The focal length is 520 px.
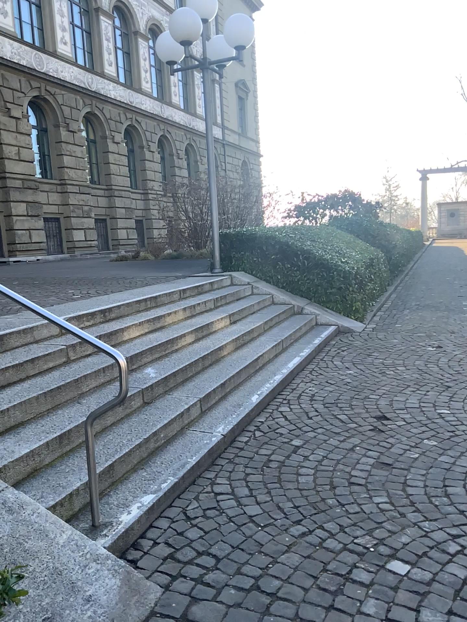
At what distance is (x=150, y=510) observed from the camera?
2779 millimetres

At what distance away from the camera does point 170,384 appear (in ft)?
14.1

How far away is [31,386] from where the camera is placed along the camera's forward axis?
11.5 ft

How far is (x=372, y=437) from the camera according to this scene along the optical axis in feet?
12.3

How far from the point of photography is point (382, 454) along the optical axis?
3.47 meters

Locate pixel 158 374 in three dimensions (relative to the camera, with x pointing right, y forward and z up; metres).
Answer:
(-0.61, 4.27, -0.58)

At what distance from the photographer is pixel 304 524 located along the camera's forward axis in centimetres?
268

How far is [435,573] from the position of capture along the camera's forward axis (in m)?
2.25

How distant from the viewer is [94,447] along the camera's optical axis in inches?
124

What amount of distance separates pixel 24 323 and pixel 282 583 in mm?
3042

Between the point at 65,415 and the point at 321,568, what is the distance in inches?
71.7

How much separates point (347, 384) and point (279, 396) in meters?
0.75

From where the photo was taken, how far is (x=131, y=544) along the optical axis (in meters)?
2.53

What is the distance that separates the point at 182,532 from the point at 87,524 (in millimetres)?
475

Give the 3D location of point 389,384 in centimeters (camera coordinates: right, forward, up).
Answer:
(149, 491, -76)

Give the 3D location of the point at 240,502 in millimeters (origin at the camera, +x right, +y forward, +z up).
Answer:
(47, 2920, -1124)

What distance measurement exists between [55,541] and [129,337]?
2583 millimetres

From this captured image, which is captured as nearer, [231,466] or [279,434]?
[231,466]

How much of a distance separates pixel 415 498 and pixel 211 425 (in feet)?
5.02
